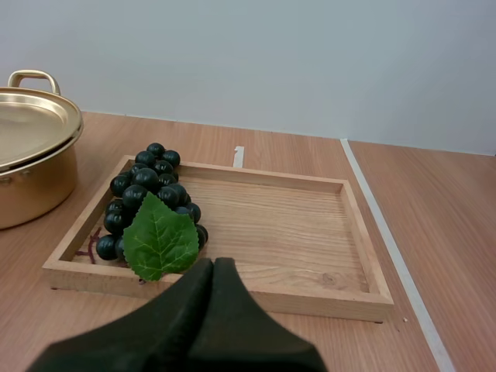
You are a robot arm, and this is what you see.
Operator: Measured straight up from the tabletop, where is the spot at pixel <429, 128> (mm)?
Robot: 34
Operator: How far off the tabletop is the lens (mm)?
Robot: 215
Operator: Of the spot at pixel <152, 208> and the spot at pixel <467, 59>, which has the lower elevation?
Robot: spot at pixel <152, 208>
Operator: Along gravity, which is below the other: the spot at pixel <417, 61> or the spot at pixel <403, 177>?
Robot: spot at pixel <403, 177>
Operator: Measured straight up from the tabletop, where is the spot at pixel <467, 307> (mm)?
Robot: 0
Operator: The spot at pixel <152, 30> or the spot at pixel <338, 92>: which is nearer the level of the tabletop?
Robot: spot at pixel <338, 92>
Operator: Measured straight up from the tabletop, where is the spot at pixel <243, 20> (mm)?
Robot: 153
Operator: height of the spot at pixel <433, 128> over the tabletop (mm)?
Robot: 35
